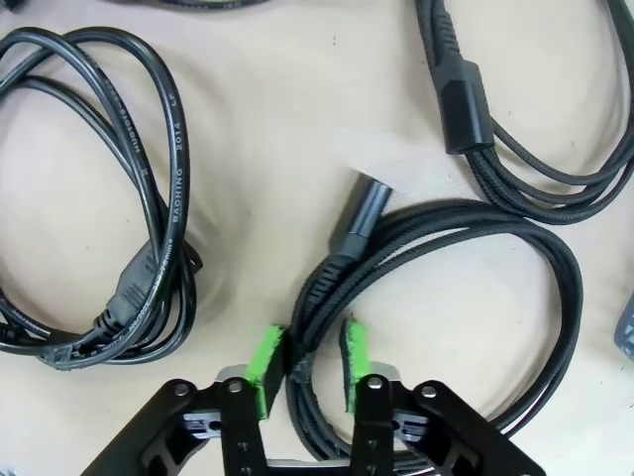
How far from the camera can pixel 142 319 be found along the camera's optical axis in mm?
119

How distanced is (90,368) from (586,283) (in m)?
0.282

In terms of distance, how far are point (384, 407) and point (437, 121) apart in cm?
11.0

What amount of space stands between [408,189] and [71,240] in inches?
5.96

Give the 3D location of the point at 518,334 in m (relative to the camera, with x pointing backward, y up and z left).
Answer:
(-0.170, -0.049, -0.110)

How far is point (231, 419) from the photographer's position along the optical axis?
0.088 metres

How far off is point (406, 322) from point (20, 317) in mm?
195

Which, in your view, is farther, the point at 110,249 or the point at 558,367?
the point at 558,367

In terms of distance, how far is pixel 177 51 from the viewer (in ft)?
0.390

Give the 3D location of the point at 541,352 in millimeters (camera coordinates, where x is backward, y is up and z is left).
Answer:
(-176, -63, -133)

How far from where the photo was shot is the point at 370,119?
0.437ft

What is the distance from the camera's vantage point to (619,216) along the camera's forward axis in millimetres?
156

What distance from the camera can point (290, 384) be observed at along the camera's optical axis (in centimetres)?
15.9

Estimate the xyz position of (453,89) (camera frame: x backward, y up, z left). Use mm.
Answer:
(-103, 51, -44)

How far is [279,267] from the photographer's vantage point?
0.148 meters

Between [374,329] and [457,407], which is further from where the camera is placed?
[374,329]

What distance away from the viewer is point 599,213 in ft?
0.504

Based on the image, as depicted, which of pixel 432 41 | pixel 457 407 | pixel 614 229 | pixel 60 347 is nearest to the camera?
pixel 457 407

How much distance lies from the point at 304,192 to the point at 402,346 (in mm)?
87

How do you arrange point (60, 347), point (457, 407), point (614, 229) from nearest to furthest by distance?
point (457, 407)
point (60, 347)
point (614, 229)

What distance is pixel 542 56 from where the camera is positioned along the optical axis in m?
0.128

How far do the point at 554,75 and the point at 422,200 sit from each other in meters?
0.095
